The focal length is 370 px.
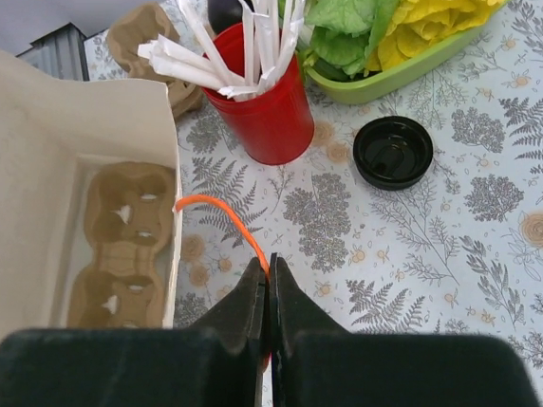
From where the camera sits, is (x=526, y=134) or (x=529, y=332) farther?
(x=526, y=134)

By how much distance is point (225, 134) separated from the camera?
560 millimetres

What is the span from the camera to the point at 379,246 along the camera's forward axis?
45.2 centimetres

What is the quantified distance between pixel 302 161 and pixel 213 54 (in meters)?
0.192

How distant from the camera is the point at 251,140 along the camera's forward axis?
1.535 feet

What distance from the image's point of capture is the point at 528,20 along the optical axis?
497 millimetres

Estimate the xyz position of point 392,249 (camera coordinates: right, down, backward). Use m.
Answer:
(0.146, 0.055, -0.447)

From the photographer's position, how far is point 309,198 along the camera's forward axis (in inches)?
19.47

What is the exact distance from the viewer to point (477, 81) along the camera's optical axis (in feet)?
1.600

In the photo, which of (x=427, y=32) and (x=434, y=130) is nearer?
(x=427, y=32)

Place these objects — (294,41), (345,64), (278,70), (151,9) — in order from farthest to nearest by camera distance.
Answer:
(151,9), (345,64), (278,70), (294,41)

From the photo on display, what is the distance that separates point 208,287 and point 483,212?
0.353 m

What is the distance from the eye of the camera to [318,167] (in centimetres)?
50.5

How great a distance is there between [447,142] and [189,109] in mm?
374

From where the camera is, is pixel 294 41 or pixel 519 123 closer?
pixel 294 41

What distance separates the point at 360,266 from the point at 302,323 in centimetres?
38.5

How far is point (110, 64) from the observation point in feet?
2.206

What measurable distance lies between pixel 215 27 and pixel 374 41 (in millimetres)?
274

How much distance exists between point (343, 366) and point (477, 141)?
506 millimetres

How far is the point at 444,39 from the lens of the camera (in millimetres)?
434

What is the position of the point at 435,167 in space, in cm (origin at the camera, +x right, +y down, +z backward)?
(20.5, -4.5, -46.5)

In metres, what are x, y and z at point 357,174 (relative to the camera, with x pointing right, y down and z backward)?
(0.112, -0.038, -0.488)

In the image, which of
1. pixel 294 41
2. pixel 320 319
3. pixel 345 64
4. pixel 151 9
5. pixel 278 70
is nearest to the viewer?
pixel 320 319
